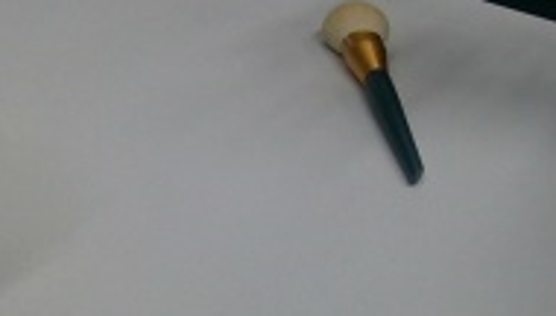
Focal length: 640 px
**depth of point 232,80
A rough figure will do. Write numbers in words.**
forty-one centimetres

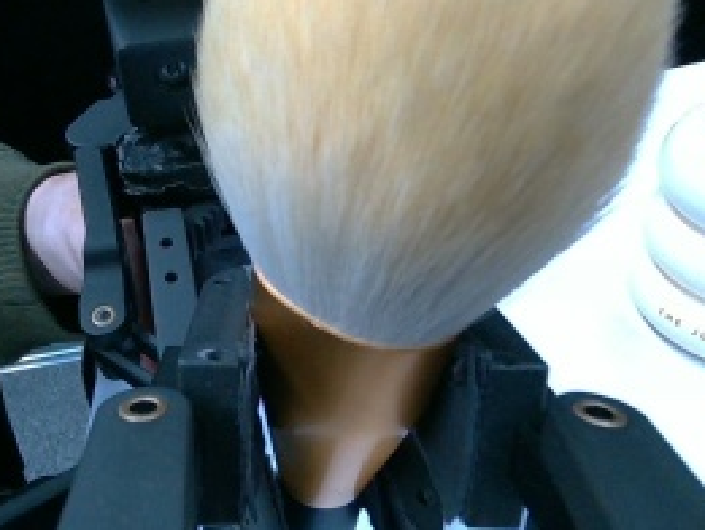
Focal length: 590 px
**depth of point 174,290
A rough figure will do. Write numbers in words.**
thirteen centimetres

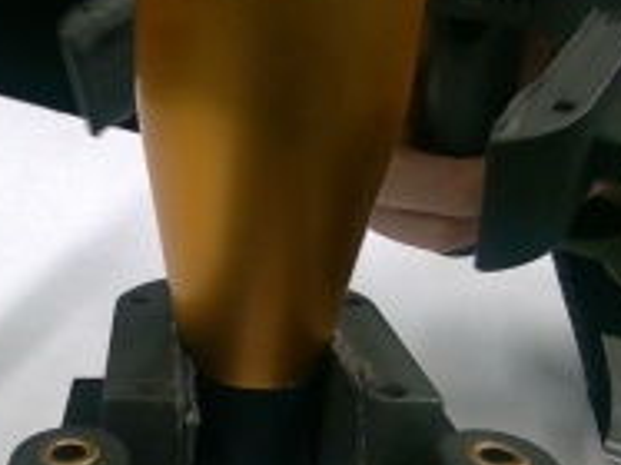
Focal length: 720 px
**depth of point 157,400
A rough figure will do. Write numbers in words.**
seven centimetres

